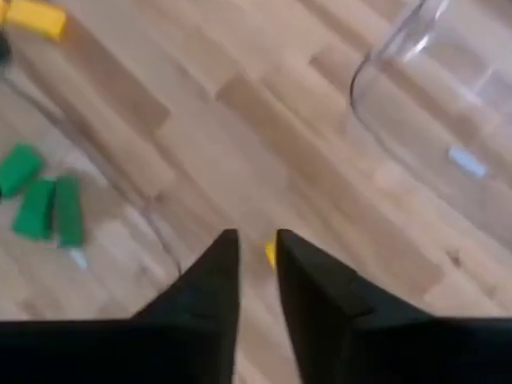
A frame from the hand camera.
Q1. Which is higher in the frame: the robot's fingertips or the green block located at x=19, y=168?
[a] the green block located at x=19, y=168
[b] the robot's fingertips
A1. a

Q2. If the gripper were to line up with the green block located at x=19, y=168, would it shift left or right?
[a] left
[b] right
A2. a

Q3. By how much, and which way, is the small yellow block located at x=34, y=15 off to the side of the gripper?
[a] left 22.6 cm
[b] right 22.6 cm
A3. a

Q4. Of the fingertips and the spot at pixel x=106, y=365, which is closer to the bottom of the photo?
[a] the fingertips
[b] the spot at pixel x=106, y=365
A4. b

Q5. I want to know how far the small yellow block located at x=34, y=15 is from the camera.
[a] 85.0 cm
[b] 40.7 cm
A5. b

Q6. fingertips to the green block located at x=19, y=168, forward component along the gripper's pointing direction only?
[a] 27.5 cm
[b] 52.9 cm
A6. a

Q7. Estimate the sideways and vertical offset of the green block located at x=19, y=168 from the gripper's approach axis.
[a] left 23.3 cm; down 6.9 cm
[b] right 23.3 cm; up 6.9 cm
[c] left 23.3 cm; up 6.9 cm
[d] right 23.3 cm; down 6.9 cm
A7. a

